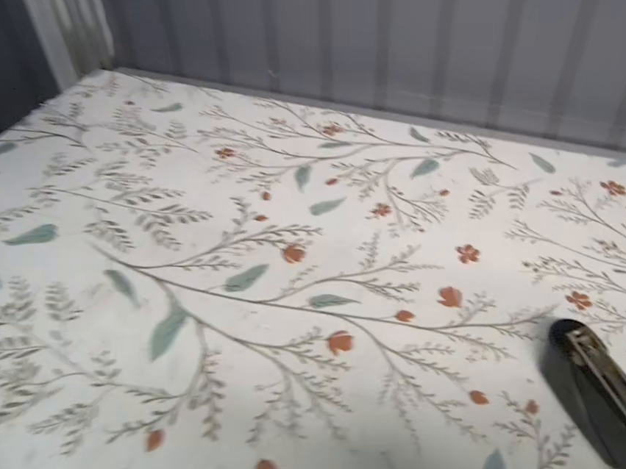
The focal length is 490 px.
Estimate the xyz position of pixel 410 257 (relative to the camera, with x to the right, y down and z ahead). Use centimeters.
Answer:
(6.7, 1.5, 32.5)

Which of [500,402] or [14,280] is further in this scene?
[14,280]

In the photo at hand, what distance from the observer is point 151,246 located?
1.136 ft

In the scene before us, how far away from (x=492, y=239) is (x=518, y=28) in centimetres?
19.2

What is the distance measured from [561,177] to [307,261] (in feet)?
0.71

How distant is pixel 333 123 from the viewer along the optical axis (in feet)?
1.47

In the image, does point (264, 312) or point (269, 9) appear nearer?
point (264, 312)

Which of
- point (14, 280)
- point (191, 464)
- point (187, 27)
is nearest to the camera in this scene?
point (191, 464)

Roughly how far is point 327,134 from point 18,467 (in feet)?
0.98

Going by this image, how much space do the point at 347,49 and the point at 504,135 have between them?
16.9 cm

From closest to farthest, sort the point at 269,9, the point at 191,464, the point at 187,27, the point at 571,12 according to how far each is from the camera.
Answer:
the point at 191,464 < the point at 571,12 < the point at 269,9 < the point at 187,27

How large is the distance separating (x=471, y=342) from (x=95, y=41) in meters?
0.50

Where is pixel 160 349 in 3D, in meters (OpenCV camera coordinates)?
(-0.081, 0.059, 0.288)

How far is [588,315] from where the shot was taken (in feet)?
0.93

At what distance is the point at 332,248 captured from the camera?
1.105ft

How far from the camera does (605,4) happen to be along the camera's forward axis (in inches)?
14.56

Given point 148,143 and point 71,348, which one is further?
point 148,143

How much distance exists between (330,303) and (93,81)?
0.36 m

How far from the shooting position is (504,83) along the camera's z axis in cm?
43.9

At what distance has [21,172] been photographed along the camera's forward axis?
41.2 centimetres

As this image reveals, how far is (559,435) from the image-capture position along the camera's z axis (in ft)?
0.77

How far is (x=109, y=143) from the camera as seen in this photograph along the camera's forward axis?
43.7 cm

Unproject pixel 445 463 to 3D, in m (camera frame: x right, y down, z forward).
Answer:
(0.064, 0.102, 0.230)
